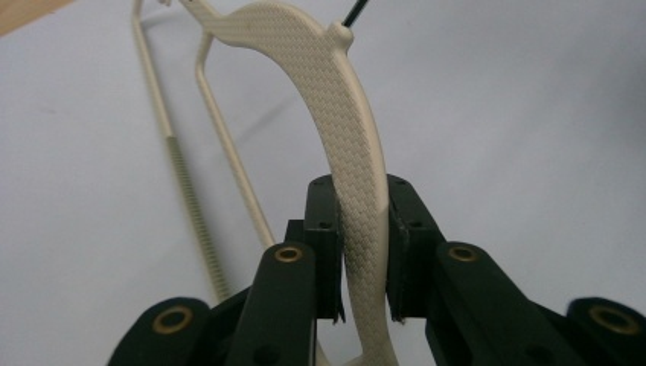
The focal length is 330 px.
1. From the camera's point of view, is the point at column 428, row 95 more than 12cm away?
a) No
b) Yes
b) Yes
2. Verify: the point at column 392, row 330 has smaller depth from the camera than the point at column 462, row 159.
a) Yes
b) No
a) Yes
3. what's the real distance the point at column 83, row 343 to the point at column 462, row 159
a) 22.1cm
b) 15.6cm
a) 22.1cm
